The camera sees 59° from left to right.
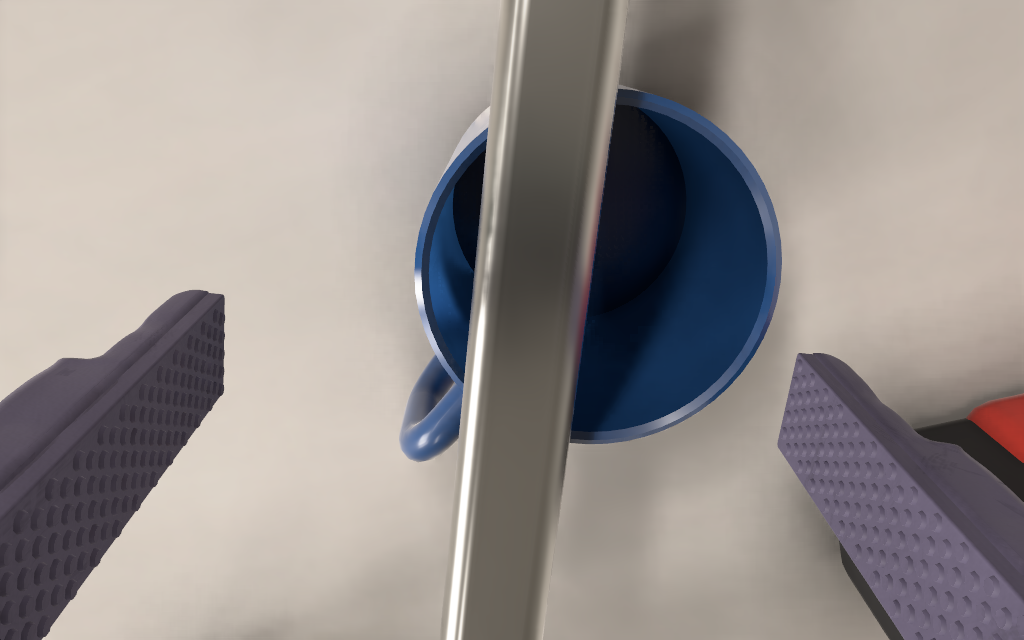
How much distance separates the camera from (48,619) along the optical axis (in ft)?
0.409

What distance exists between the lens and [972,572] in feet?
0.425

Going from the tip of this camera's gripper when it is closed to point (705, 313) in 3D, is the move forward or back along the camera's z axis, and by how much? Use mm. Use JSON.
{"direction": "forward", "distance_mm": 54}

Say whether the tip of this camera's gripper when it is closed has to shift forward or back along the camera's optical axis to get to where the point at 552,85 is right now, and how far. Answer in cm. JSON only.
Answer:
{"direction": "back", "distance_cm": 2.5}

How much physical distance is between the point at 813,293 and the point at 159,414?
236 millimetres

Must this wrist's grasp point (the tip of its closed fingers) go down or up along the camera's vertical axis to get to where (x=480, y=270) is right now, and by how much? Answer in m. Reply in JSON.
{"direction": "up", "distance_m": 0.023}

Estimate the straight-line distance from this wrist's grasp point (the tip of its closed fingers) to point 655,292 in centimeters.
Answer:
11.3

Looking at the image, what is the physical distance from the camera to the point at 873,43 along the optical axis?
298mm

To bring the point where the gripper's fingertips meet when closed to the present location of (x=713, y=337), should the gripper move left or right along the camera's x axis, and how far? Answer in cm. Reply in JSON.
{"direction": "right", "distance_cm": 5.6}

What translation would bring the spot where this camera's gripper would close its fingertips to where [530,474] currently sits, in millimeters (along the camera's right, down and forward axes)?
(5, 24, 2)

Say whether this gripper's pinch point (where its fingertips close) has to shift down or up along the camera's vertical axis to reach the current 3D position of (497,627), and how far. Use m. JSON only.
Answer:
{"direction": "down", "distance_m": 0.063}

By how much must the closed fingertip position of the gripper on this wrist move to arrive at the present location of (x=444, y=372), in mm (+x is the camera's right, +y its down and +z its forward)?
(-22, 5, 88)

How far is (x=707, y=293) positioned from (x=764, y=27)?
0.095 metres

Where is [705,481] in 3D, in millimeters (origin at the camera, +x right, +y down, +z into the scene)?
(74, 62, 347)

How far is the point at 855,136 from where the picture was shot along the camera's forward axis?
30.7cm

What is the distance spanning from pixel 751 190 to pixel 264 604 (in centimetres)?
25.5

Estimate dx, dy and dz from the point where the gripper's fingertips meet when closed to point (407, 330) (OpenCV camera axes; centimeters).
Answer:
(-3.7, -0.8, 11.8)

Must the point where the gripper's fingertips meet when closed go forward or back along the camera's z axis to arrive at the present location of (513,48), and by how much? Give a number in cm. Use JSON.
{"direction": "back", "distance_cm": 2.7}

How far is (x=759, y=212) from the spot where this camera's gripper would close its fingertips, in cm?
7.2

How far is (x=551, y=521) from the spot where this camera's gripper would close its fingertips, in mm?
38
